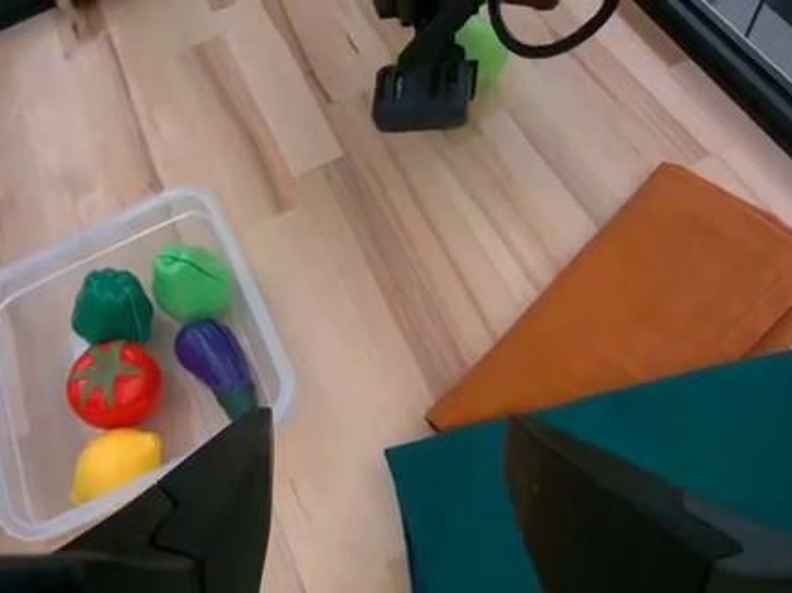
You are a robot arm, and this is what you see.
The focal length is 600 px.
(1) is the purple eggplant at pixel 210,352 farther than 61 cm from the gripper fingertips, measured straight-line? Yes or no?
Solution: No
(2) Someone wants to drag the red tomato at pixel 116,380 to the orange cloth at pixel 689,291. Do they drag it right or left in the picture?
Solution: Right
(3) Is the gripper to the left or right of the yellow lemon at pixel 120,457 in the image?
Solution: Right
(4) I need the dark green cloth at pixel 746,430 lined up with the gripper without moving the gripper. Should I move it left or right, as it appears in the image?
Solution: Left
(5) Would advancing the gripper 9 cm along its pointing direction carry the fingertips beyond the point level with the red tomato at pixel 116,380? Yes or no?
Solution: No
